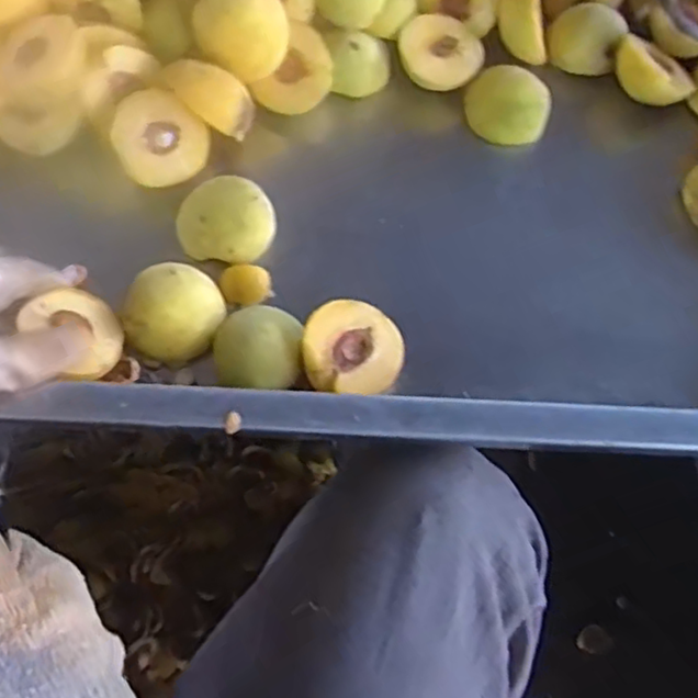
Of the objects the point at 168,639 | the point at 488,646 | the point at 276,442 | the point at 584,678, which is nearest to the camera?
the point at 488,646

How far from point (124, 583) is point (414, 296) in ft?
1.210

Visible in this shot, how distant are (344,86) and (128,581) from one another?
44.6 centimetres

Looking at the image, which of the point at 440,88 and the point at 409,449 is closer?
the point at 409,449

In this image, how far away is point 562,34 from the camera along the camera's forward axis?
0.543 metres

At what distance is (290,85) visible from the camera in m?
0.502

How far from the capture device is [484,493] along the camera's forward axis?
408mm

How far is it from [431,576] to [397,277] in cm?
19.4

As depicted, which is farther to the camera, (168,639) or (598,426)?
(168,639)

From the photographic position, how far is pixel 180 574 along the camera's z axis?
2.119 ft

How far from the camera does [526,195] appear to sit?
503 millimetres

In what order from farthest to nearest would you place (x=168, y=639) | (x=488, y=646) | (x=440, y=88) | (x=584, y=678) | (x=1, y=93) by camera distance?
1. (x=584, y=678)
2. (x=168, y=639)
3. (x=440, y=88)
4. (x=1, y=93)
5. (x=488, y=646)

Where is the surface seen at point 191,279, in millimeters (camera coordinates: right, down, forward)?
(-94, -42, 435)

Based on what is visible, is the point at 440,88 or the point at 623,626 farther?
the point at 623,626

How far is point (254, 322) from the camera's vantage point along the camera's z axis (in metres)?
0.423

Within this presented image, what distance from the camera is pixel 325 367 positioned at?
0.414 metres

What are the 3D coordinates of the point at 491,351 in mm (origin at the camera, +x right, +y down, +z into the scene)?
(90, 2, 460)

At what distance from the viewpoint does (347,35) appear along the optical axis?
0.511 m

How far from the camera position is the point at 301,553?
39.7 cm

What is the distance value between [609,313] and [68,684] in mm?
371

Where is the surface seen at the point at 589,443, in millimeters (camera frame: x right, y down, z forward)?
(129, 51, 389)

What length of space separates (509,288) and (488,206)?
0.062 meters

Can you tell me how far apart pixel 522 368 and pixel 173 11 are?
13.23 inches
